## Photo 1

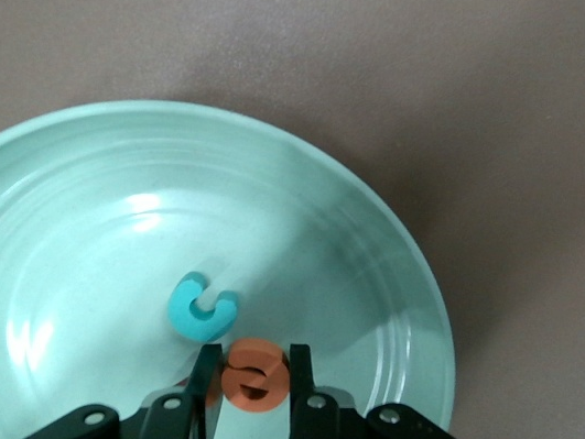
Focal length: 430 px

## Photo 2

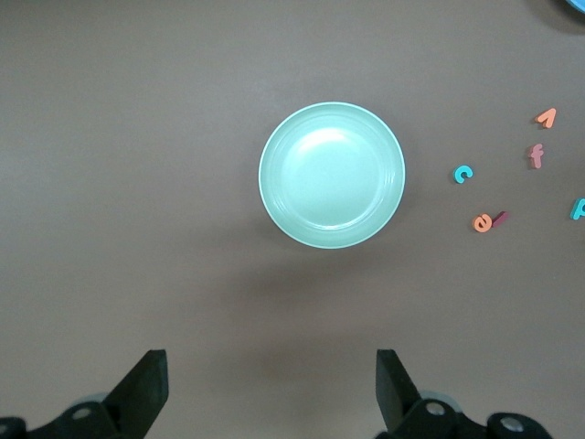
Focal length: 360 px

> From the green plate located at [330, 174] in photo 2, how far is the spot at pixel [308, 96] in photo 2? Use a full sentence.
In the real scene, the green plate located at [330, 174] in photo 2 and the spot at pixel [308, 96] in photo 2 are separated by 11.0 centimetres, point to point.
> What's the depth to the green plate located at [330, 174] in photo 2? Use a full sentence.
The green plate located at [330, 174] in photo 2 is at a depth of 49.1 centimetres.
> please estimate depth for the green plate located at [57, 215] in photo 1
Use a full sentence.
Seen from the camera, the green plate located at [57, 215] in photo 1 lies at a depth of 14.1 centimetres.
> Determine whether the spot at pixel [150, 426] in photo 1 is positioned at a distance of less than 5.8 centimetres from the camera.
No
